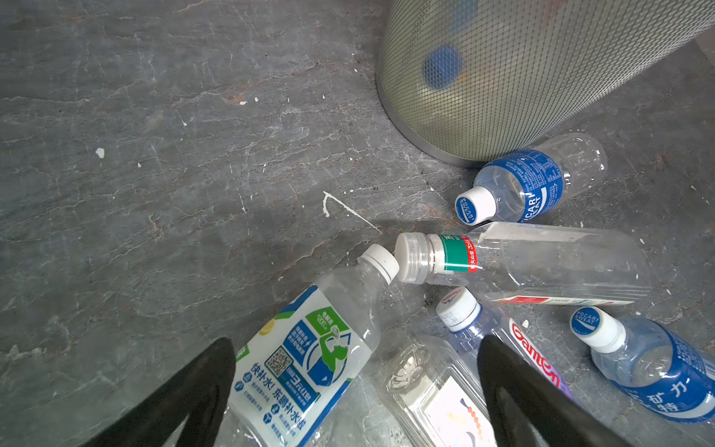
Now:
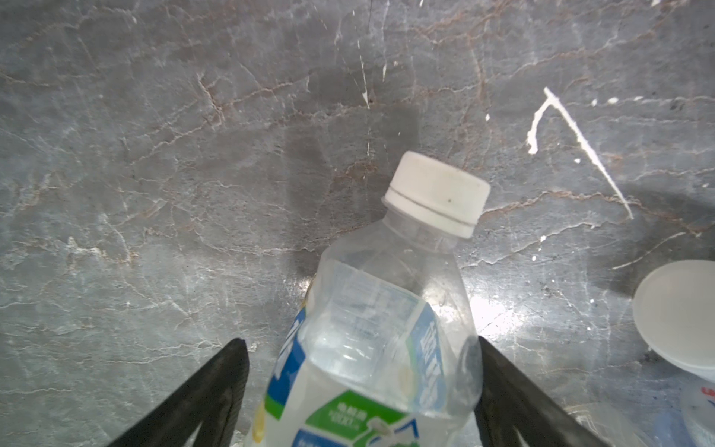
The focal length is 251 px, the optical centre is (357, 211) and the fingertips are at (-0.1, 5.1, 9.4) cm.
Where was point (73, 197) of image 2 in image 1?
[31, 310]
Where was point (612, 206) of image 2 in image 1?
[371, 230]
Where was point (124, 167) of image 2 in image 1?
[84, 277]
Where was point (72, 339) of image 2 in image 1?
out of view
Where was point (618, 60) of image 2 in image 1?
[347, 178]
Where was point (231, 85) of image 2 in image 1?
[169, 216]
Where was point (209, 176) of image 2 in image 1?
[149, 268]
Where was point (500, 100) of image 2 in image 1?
[306, 198]
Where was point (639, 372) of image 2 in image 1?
[428, 313]
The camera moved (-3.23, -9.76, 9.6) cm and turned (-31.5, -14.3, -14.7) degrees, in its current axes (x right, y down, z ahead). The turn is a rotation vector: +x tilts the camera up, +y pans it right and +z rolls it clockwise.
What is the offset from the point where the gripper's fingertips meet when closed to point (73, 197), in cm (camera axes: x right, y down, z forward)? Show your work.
In image 1: (31, 310)
Lens distortion: small, but non-square pixels can throw off triangulation
Depth: about 12.9 cm
Right of the camera = (x - centre x) * depth / focal length = (73 - 357) * 12.9 / 251 = -14.6 cm
Down from the camera = (y - centre y) * depth / focal length = (197 - 211) * 12.9 / 251 = -0.7 cm
From the fingertips = (right, down, depth) - fingertips = (-14.6, -0.7, 12.9) - (-0.1, 5.1, 9.4) = (-14.5, -5.8, 3.5) cm
Would the fingertips close on that exact spot? no
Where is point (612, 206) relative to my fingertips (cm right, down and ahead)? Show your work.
In image 1: (371, 230)
Lens distortion: small
With the camera's turn undone = (371, 230) rotated by (31.5, 14.3, 14.7) degrees = (457, 93)
Parallax in x = 457 - 612 = -155 px
Pixels from centre = 457 - 357 = 100 px
Depth = (focal length * move right - pixels from centre * move ahead) / parallax = (251 * (-3.23) - 100 * 9.6) / (-155) = (-810.73 - 960) / (-155) = -1770.73 / (-155) = 11.4 cm
Right of the camera = (x - centre x) * depth / focal length = (612 - 357) * 11.4 / 251 = 11.6 cm
Down from the camera = (y - centre y) * depth / focal length = (206 - 211) * 11.4 / 251 = -0.2 cm
From the fingertips = (right, down, depth) - fingertips = (11.6, -0.2, 11.4) - (-0.1, 5.1, 9.4) = (11.7, -5.3, 2.0) cm
Would the fingertips close on that exact spot? no
